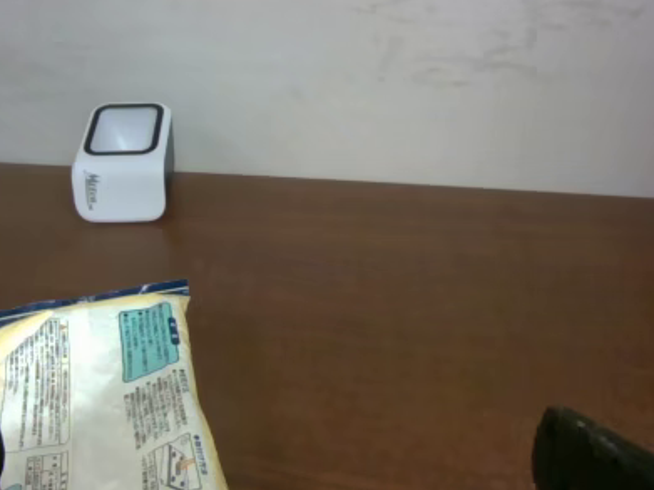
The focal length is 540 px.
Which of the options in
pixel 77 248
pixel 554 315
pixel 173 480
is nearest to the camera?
pixel 173 480

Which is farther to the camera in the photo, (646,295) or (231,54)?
(231,54)

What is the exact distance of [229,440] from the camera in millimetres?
305

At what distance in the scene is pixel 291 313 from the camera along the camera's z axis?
1.343 feet

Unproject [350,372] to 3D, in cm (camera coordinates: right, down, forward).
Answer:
(1.4, 8.2, 35.9)

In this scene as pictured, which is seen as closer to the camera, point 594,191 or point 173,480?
point 173,480

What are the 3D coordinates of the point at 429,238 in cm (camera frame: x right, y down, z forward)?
(9.3, -0.7, 52.0)

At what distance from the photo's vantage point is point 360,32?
0.55m

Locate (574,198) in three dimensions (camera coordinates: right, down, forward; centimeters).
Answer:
(26.1, -5.0, 61.0)

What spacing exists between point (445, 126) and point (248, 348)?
0.35 m

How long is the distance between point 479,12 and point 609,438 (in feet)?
1.73

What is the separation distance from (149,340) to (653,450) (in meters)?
0.29

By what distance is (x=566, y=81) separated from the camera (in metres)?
0.56

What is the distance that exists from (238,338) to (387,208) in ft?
0.82

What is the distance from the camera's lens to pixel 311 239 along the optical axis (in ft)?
1.67

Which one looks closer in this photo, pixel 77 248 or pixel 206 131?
pixel 77 248

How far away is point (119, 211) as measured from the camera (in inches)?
20.29

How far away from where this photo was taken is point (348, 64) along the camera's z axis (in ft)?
1.86

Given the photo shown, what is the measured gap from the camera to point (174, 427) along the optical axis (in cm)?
26.3

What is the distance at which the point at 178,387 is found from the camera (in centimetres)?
28.3

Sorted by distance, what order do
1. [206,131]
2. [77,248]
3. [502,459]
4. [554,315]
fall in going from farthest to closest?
[206,131] → [77,248] → [554,315] → [502,459]

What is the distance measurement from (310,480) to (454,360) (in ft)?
0.45

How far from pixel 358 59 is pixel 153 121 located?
0.22m
